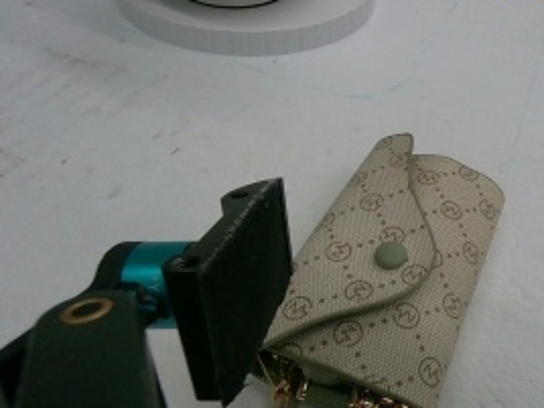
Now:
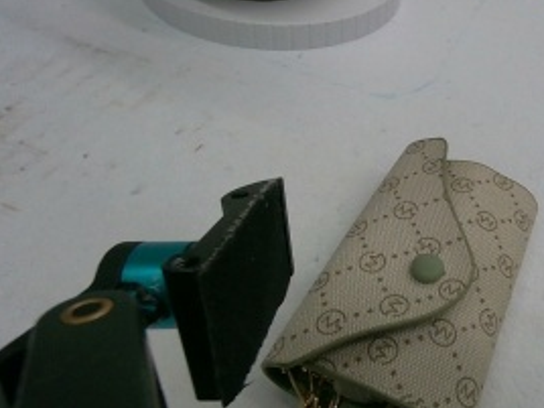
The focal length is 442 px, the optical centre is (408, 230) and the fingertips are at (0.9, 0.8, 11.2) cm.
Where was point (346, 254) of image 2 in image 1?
[313, 245]
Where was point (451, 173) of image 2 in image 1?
[418, 167]
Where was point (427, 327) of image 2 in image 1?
[391, 311]
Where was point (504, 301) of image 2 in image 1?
[469, 286]
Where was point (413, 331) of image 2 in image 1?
[377, 315]
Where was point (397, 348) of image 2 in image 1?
[362, 331]
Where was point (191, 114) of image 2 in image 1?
[168, 119]
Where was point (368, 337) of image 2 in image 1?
[333, 321]
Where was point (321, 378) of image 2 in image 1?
[292, 364]
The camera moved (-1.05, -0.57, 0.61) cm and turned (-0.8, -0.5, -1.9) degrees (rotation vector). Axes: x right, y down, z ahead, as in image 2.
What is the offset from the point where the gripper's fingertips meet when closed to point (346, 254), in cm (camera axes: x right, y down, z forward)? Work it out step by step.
Match in image 1: (313, 245)
Lens distortion: small
Without the rotation = (313, 245) rotated by (0.8, 0.5, 1.9) degrees = (317, 236)
Shift in x = 317 - 346 = -29 px
Pixels from centre = 317 - 408 = -91 px
Depth = (focal length * move right - pixels from centre * move ahead) / shift = (442 * (-1.05) - (-91) * 0.61) / (-29) = (-464.1 - (-55.51)) / (-29) = -408.59 / (-29) = 14.1 cm
Right of the camera = (x - centre x) * depth / focal length = (346 - 408) * 14.1 / 442 = -2.0 cm
Down from the camera = (y - centre y) * depth / focal length = (254 - 230) * 14.1 / 442 = 0.8 cm
Offset = (right, down, depth) - fingertips = (-2.0, 0.8, 14.1) - (0.9, 0.8, 11.2) = (-2.9, 0.0, 2.9) cm
Would the fingertips close on that exact spot? no
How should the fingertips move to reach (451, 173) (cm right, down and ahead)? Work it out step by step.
Match in image 1: (418, 167)
Lens distortion: small
Without the rotation = (418, 167) rotated by (0.8, 0.5, 1.9) degrees = (424, 161)
Shift in x = 424 - 451 = -27 px
Pixels from centre = 424 - 408 = 16 px
Depth = (focal length * move right - pixels from centre * move ahead) / shift = (442 * (-1.05) - 16 * 0.61) / (-27) = (-464.1 - 9.76) / (-27) = -473.86 / (-27) = 17.6 cm
Right of the camera = (x - centre x) * depth / focal length = (451 - 408) * 17.6 / 442 = 1.7 cm
Down from the camera = (y - centre y) * depth / focal length = (173 - 230) * 17.6 / 442 = -2.3 cm
Offset = (right, down, depth) - fingertips = (1.7, -2.3, 17.6) - (0.9, 0.8, 11.2) = (0.8, -3.1, 6.4) cm
Would the fingertips close on that exact spot? no
